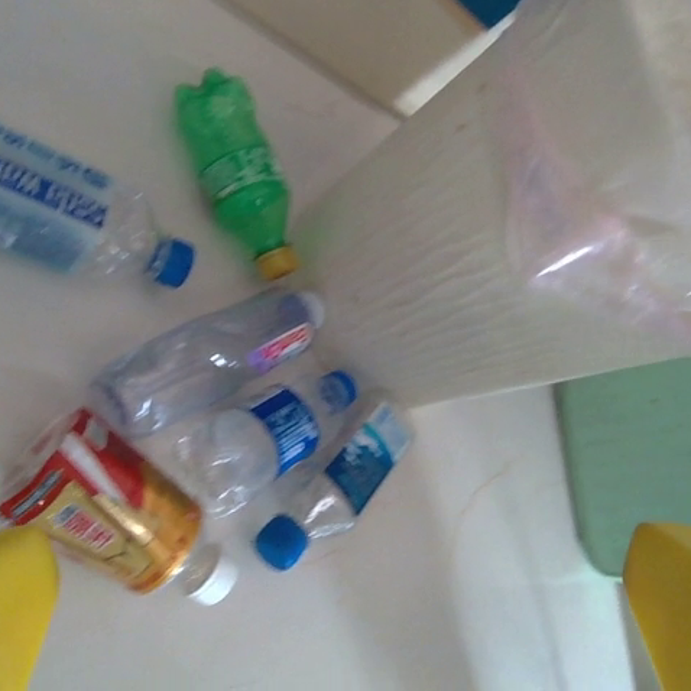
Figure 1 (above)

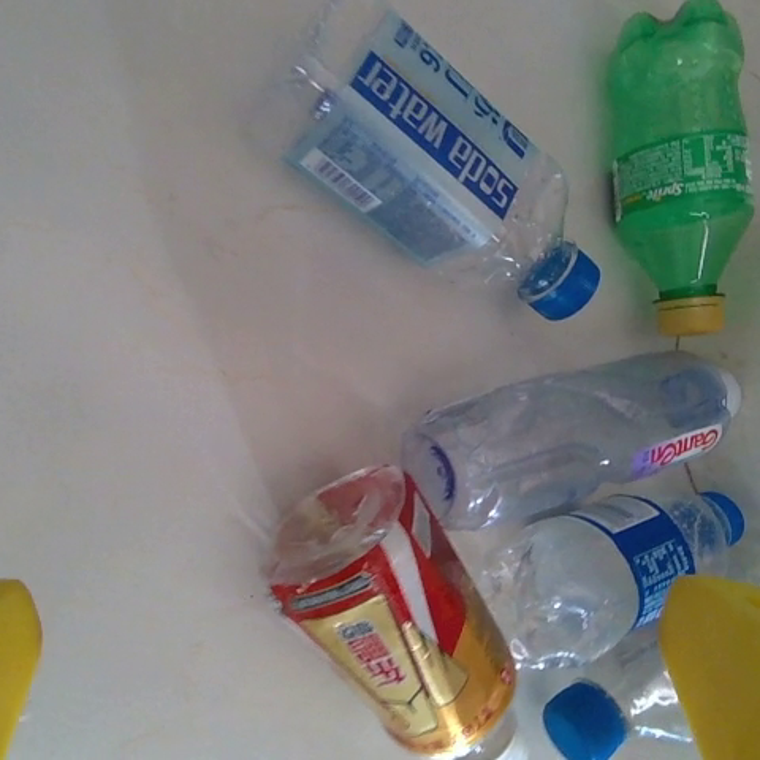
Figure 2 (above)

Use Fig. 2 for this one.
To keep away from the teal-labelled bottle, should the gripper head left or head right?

left

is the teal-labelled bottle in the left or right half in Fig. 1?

left

